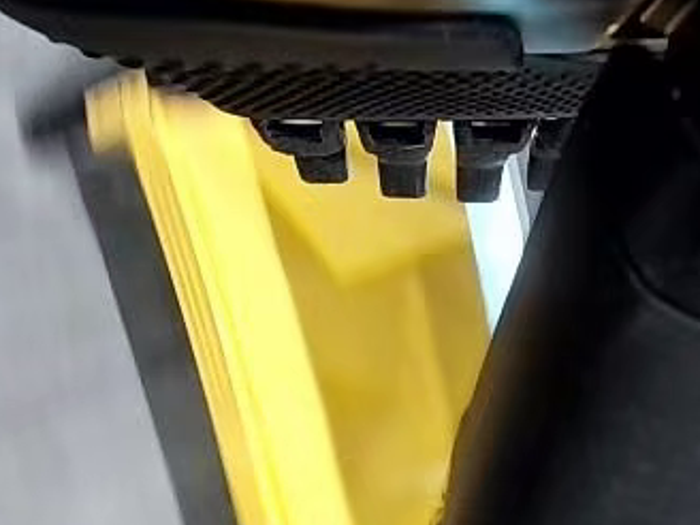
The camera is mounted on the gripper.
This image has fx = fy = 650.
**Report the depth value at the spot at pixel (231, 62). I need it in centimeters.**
6.9 centimetres

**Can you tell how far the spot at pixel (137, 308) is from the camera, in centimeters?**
74.0 centimetres

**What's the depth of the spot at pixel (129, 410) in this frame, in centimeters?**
69.8 centimetres

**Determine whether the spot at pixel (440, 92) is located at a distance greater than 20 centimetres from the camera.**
No

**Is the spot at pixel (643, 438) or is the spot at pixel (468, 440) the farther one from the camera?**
The spot at pixel (468, 440)

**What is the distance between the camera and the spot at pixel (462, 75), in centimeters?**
7.4 centimetres

